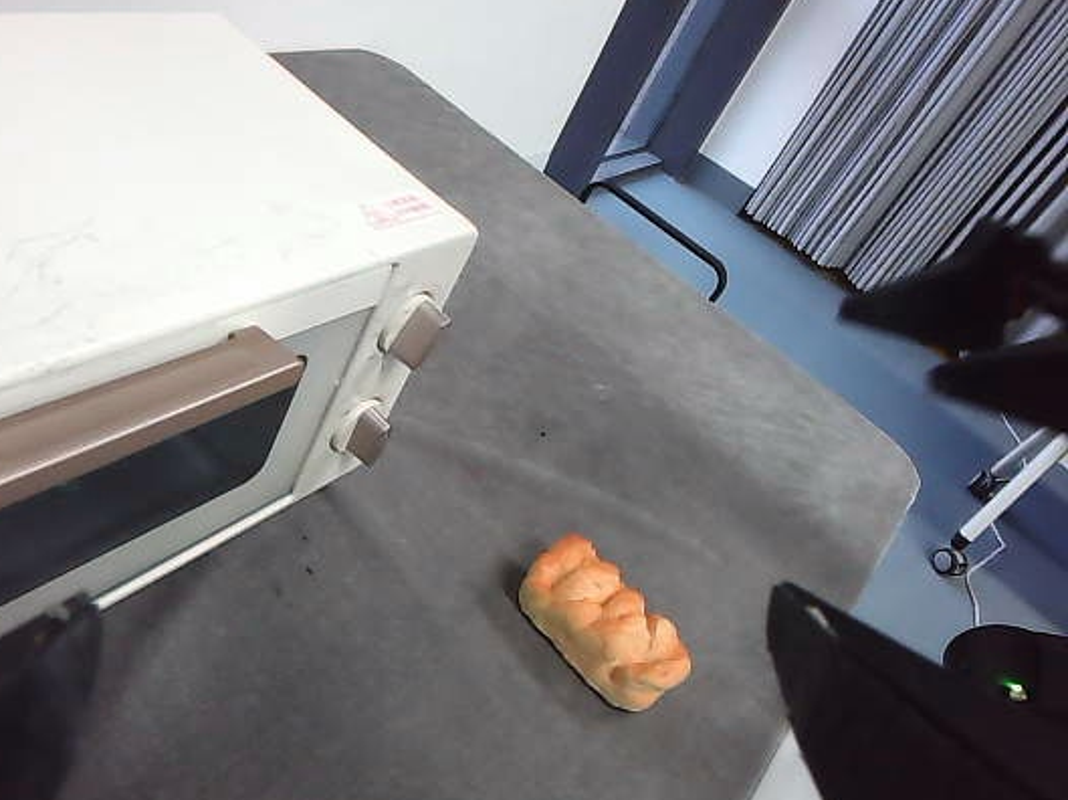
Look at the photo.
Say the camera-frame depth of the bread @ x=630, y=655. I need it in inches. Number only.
20.0
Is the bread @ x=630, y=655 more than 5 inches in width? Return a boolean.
false
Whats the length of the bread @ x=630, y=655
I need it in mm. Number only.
102
